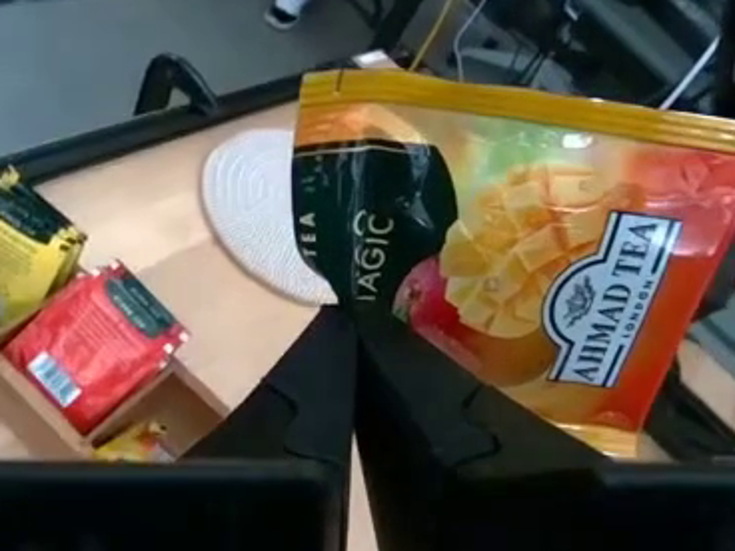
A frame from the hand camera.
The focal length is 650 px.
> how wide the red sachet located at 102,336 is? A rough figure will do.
I'd put it at 79 millimeters.
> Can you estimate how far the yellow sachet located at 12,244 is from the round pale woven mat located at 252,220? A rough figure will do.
Estimated: 214 millimeters.
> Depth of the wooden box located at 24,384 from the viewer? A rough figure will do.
Approximately 340 millimeters.
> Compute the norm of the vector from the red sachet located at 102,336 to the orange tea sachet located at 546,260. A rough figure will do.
Looks like 298 millimeters.
